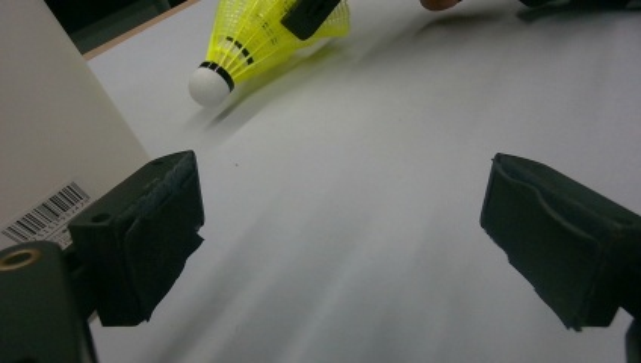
Which is the far one, point column 543, row 289 or the barcode label at column 46, row 214? Reply in plain English.
Answer: Measured from the camera, the farther of point column 543, row 289 and the barcode label at column 46, row 214 is the barcode label at column 46, row 214.
Which is the far one, point column 545, row 108 or point column 481, row 268? Reply in plain English.
Answer: Measured from the camera, the farther of point column 545, row 108 and point column 481, row 268 is point column 545, row 108.
Which is the far one, point column 551, row 31 or point column 118, row 236? Reply in plain English.
Answer: Measured from the camera, the farther of point column 551, row 31 and point column 118, row 236 is point column 551, row 31.
Which is the far one, point column 528, row 168 or point column 147, row 115? Reply in plain English.
Answer: Measured from the camera, the farther of point column 528, row 168 and point column 147, row 115 is point column 147, row 115.
If I drew a straight line from point column 118, row 236 to the barcode label at column 46, row 214, how long would it be? Reply in plain English.
Answer: The Euclidean distance from point column 118, row 236 to the barcode label at column 46, row 214 measures 0.081 metres.
Compute the norm of the vector from point column 545, row 108 to point column 481, row 268. Reply in plain English.
Answer: distance from point column 545, row 108 to point column 481, row 268 is roughly 0.117 metres
What's the 3D distance point column 528, row 168 to point column 551, row 31? Reply in plain English.
Answer: Between point column 528, row 168 and point column 551, row 31, the distance is 0.237 metres.
